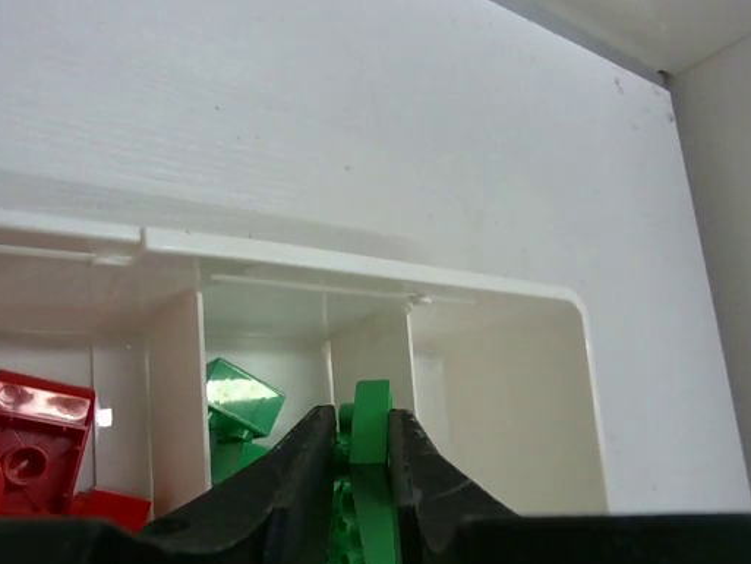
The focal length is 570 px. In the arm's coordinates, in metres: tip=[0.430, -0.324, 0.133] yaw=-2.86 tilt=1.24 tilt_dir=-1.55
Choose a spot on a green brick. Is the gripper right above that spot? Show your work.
Green brick: pixel (372, 490)
Spot straight below the gripper: (241, 449)
Offset right in the image ≈ -0.006 m (measured parallel to the ground, though from here the point appears right of the landing spot)
Offset up in the image ≈ -0.017 m
Image right, in the arm's axes = (cos(yaw), sin(yaw)) = (cos(-2.86), sin(-2.86)) = (-0.961, -0.278)
Image up, in the arm's axes = (-sin(yaw), cos(yaw)) = (0.278, -0.961)
Move = offset right × image right + offset up × image up = -0.006 × (-0.961, -0.278) + (-0.017) × (0.278, -0.961) = (0.001, 0.018) m
Target = tip + move = (0.430, -0.324) + (0.001, 0.018) = (0.431, -0.306) m
Distance to move = √(0.001² + 0.018²) = 0.018 m
Lined up (within 0.02 m)? 0.018 < 0.02, so yes
